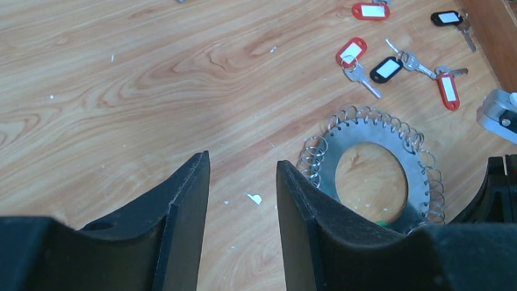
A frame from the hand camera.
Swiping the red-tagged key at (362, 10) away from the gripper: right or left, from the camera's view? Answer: right
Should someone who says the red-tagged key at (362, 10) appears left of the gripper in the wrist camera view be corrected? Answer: yes
